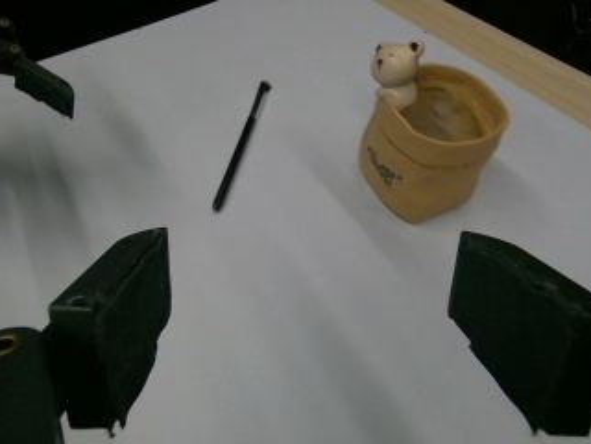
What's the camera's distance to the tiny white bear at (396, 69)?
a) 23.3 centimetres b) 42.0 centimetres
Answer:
a
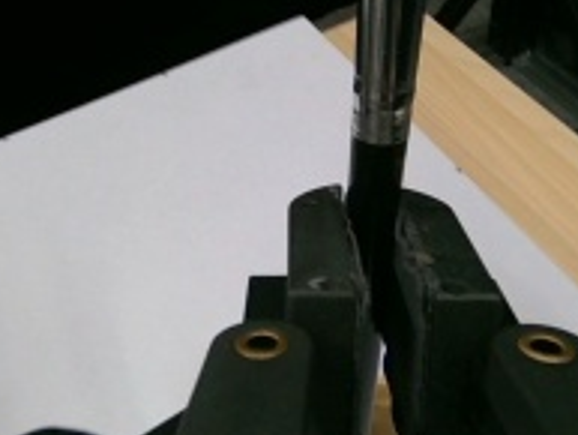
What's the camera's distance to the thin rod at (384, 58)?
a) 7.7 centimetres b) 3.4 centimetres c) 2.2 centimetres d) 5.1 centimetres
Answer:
a
